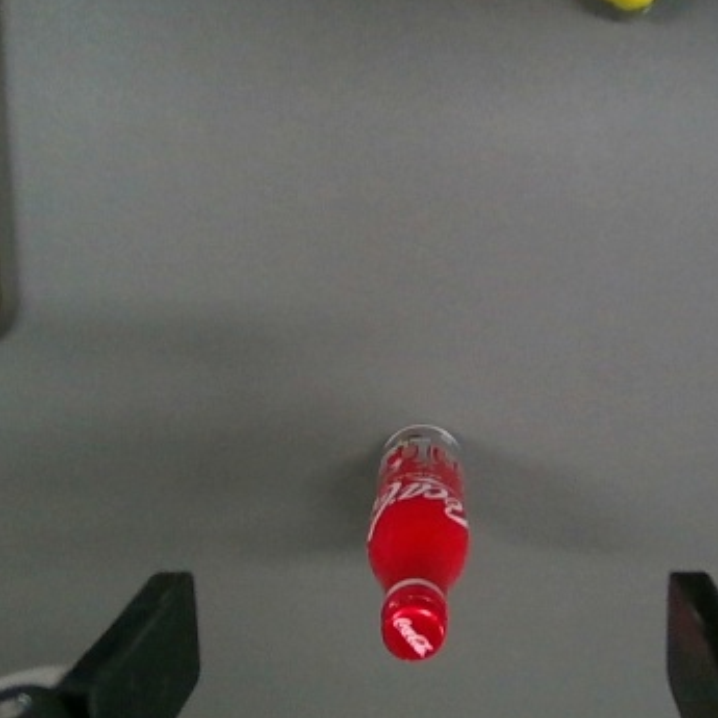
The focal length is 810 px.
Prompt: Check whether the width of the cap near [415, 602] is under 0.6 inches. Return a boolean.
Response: false

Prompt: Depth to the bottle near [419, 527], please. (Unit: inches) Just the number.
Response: 15.2

